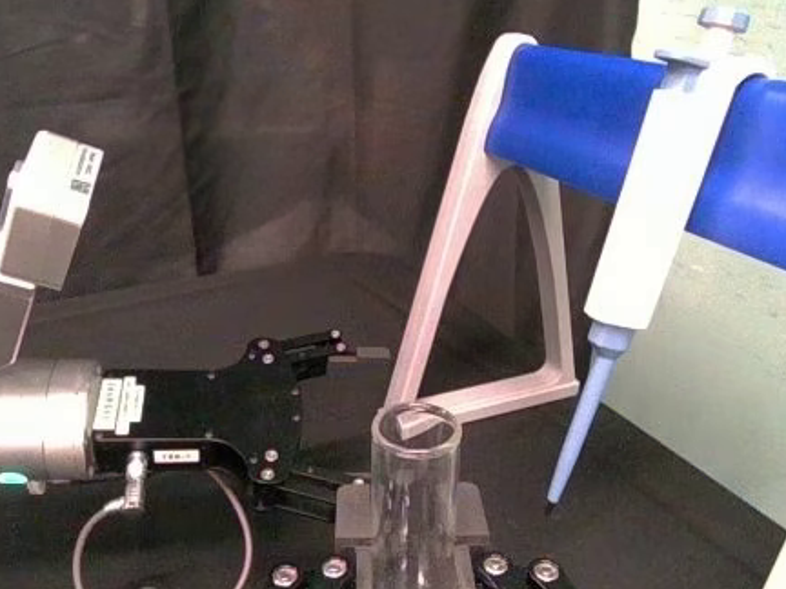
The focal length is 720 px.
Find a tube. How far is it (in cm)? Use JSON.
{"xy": [413, 435], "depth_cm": 14.0}
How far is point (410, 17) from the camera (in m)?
0.759
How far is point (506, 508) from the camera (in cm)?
46.1
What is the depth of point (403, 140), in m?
0.822
